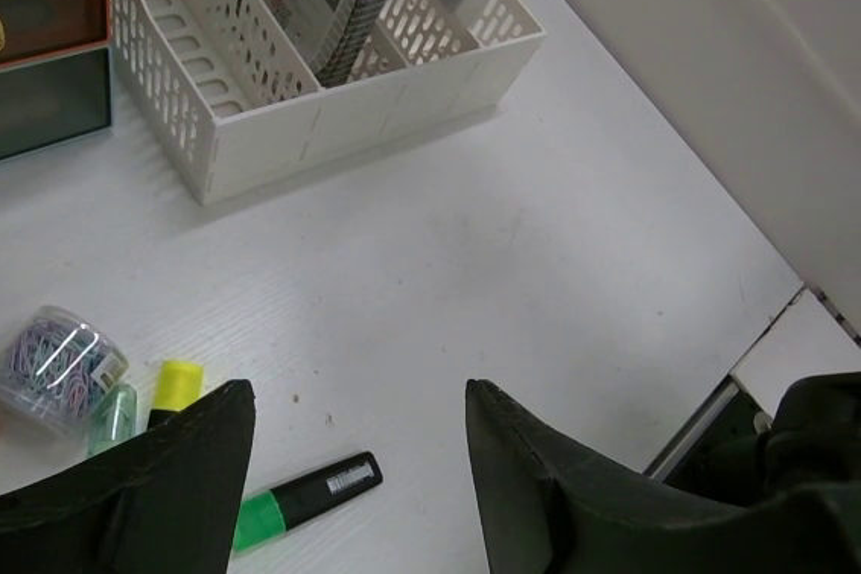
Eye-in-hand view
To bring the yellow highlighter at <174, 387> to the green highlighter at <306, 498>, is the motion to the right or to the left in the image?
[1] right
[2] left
[1] right
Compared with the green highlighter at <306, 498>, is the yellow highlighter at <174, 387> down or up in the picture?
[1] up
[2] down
[1] up
